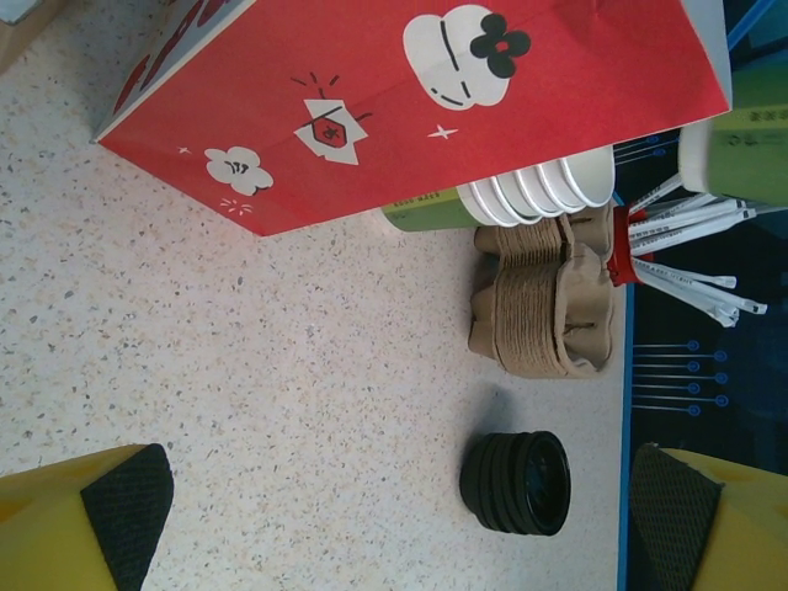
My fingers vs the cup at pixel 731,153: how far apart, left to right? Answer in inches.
right: 6.9

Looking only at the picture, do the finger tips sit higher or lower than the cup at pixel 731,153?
lower

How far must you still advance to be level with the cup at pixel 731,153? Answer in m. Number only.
0.195

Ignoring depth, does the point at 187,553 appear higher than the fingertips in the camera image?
no

